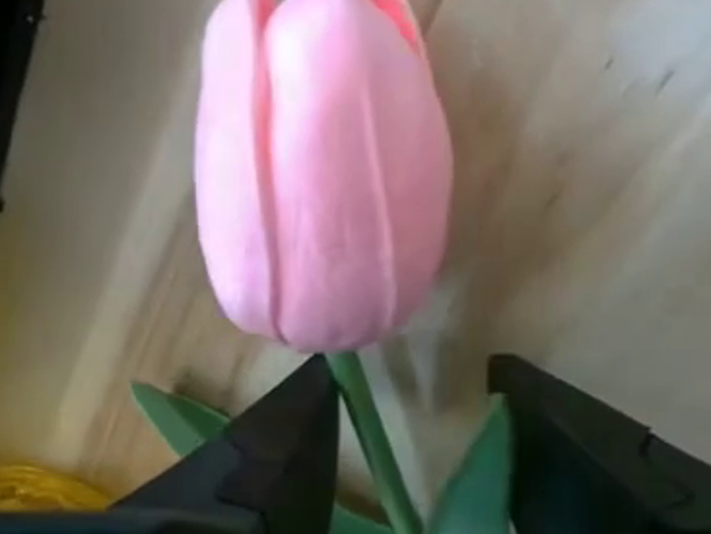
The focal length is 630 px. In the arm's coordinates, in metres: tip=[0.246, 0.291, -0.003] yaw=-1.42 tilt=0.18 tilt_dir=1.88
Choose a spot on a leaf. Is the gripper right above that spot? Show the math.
Leaf: at (471, 500)
Spot straight below the gripper: (418, 373)
Error right in the picture: about 0.010 m
Error up in the picture: about -0.010 m
Picture right, in the arm's axes = (cos(yaw), sin(yaw)) = (cos(-1.42), sin(-1.42)) = (0.150, -0.989)
Picture up, in the arm's axes = (-sin(yaw), cos(yaw)) = (0.989, 0.150)
Move = error right * picture right + error up * picture up = 0.010 * (0.150, -0.989) + (-0.010) * (0.989, 0.150) = (-0.008, -0.011) m
Goal = tip + move = (0.246, 0.291) + (-0.008, -0.011) = (0.238, 0.280) m
Distance to move = sqrt((-0.008)^2 + (-0.011)^2) = 0.014 m
Lined up (within 0.02 m)? 0.014 < 0.02, so yes
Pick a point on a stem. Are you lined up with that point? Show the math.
Stem: at (358, 391)
Spot straight below the gripper: (418, 373)
Error right in the picture: about -0.008 m
Error up in the picture: about 0.004 m
Picture right, in the arm's axes = (cos(yaw), sin(yaw)) = (cos(-1.42), sin(-1.42)) = (0.150, -0.989)
Picture up, in the arm's axes = (-sin(yaw), cos(yaw)) = (0.989, 0.150)
Move = error right * picture right + error up * picture up = -0.008 * (0.150, -0.989) + 0.004 * (0.989, 0.150) = (0.003, 0.009) m
Goal = tip + move = (0.246, 0.291) + (0.003, 0.009) = (0.249, 0.300) m
Distance to move = sqrt(0.003^2 + 0.009^2) = 0.009 m
Lined up (within 0.02 m)? 0.009 < 0.02, so yes
